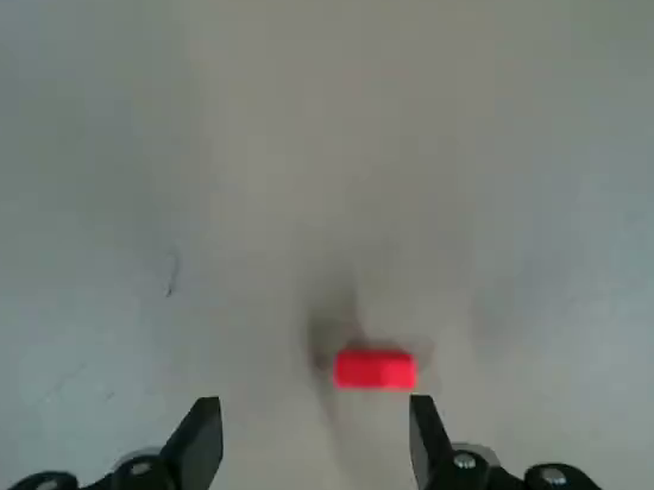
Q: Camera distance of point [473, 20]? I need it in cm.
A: 17.2 cm.
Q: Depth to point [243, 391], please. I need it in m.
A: 0.195 m.
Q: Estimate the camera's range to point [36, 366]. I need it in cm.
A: 20.4 cm.
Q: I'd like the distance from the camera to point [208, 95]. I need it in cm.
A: 18.6 cm.
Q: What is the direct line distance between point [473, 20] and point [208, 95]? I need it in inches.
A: 4.2 in.
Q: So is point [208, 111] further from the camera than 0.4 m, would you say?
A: No.
